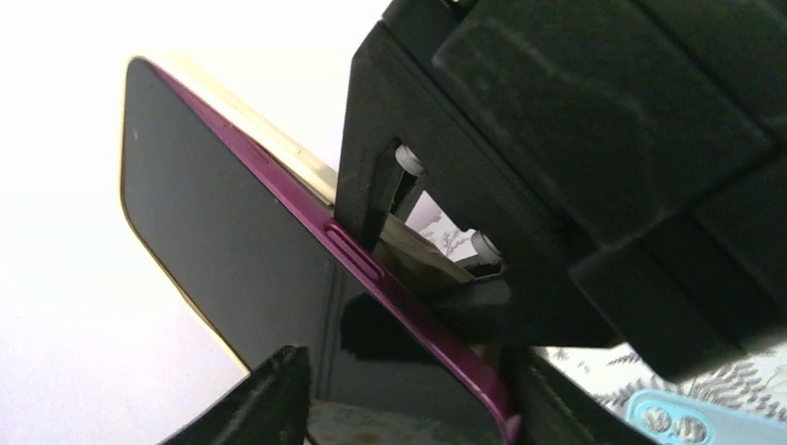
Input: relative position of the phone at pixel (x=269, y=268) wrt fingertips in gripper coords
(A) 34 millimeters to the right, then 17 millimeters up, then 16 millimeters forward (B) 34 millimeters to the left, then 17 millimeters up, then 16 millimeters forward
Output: B
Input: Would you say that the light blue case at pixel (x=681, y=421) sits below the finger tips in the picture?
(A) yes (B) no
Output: A
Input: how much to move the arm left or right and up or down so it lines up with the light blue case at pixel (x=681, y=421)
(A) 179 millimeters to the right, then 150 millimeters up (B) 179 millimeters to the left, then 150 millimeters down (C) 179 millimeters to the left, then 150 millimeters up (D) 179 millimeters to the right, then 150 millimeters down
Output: D
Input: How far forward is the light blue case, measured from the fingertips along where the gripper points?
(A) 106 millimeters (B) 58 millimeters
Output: A
